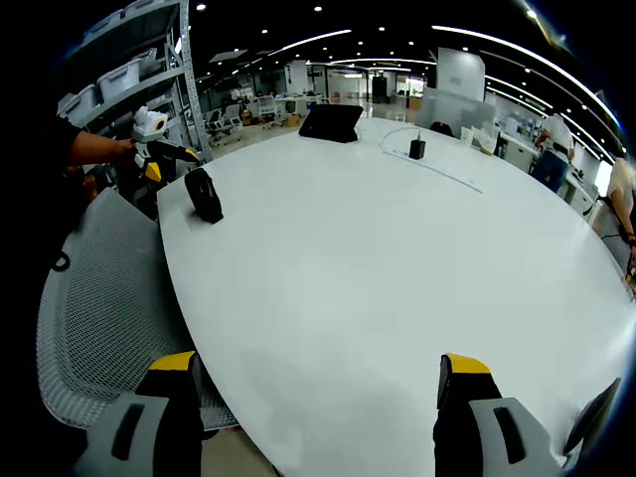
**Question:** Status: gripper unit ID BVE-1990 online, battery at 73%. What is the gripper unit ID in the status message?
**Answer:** The gripper unit ID is BVE-1990.

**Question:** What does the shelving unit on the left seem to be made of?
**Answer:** Grey metal

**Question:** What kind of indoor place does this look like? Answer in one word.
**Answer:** Office

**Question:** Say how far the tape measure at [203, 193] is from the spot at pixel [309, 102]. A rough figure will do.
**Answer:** Approx. 481 cm.

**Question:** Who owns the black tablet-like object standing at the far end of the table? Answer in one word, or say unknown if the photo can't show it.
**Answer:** Unknown

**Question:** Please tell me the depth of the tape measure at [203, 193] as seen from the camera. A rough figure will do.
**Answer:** Approx. 32 cm.

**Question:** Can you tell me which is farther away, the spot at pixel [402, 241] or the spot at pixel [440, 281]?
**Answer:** The spot at pixel [402, 241].

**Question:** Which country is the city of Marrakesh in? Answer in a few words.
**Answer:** It is in Morocco

